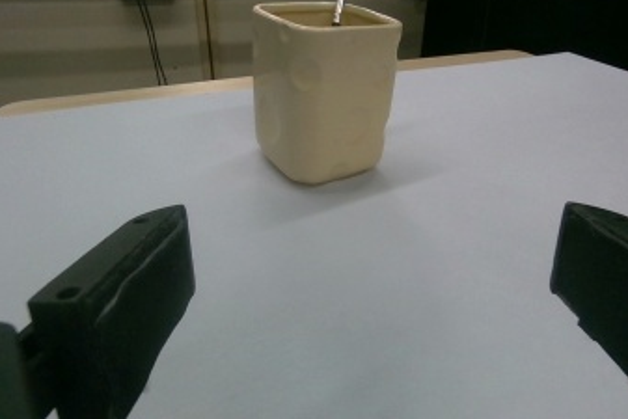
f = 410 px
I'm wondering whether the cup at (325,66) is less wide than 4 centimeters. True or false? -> false
